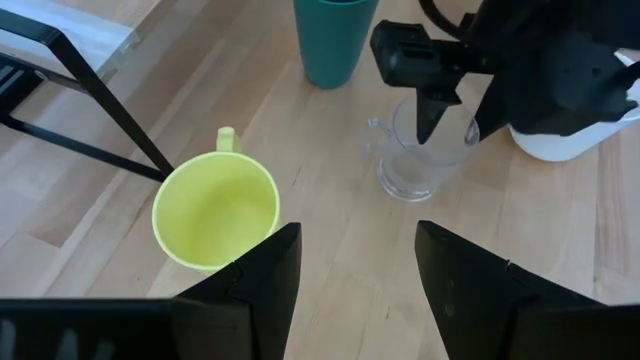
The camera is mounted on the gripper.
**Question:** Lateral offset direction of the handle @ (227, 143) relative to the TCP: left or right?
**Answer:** left

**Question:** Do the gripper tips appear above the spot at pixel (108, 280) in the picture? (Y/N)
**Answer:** Y

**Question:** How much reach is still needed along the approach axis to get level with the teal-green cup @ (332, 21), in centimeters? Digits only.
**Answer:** 21

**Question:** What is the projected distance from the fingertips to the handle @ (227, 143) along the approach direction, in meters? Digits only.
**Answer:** 0.15

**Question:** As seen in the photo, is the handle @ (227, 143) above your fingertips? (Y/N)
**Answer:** Y

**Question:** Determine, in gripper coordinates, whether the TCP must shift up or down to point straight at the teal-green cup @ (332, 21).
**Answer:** up

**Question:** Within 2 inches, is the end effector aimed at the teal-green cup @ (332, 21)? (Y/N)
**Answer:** N

